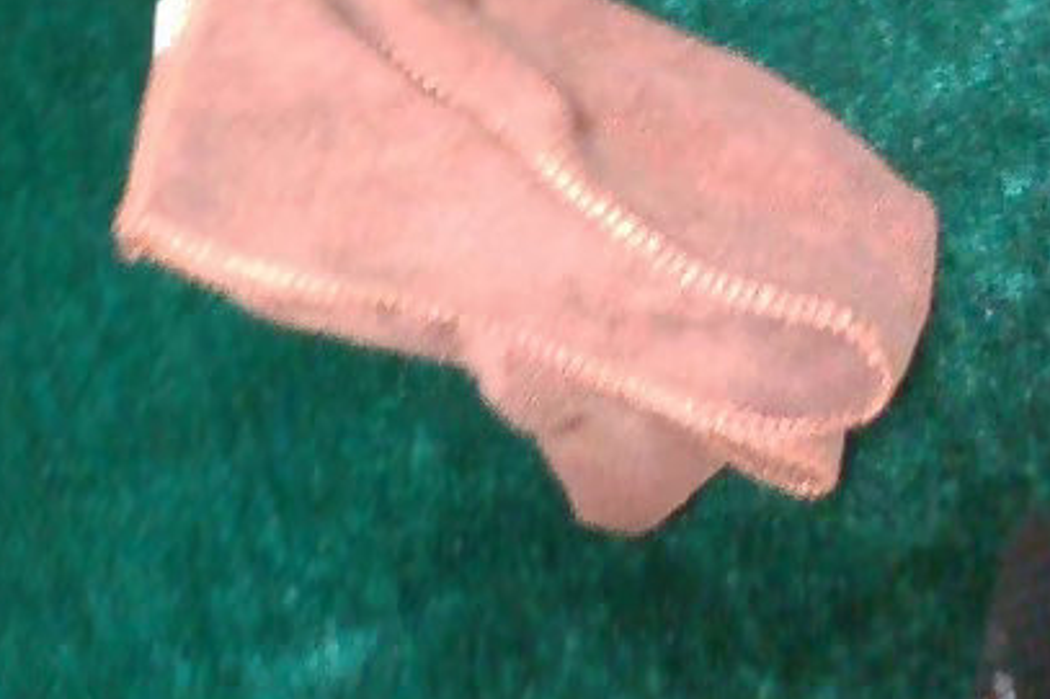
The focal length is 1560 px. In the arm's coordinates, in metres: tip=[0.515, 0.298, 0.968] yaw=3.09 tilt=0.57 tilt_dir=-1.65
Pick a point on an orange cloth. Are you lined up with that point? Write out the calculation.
Orange cloth: pixel (522, 236)
Going straight down, the gripper lands at: (329, 547)
Error right in the picture ~ 0.038 m
Error up in the picture ~ 0.061 m
Picture right, in the arm's axes = (cos(yaw), sin(yaw)) = (cos(3.09), sin(3.09)) = (-0.999, 0.052)
Picture up, in the arm's axes = (-sin(yaw), cos(yaw)) = (-0.052, -0.999)
Move = error right * picture right + error up * picture up = 0.038 * (-0.999, 0.052) + 0.061 * (-0.052, -0.999) = (-0.041, -0.059) m
New position = tip + move = (0.515, 0.298) + (-0.041, -0.059) = (0.474, 0.239) m
Distance to move = sqrt((-0.041)**2 + (-0.059)**2) = 0.072 m
Lined up (within 0.02 m)? 0.072 >= 0.02, so no
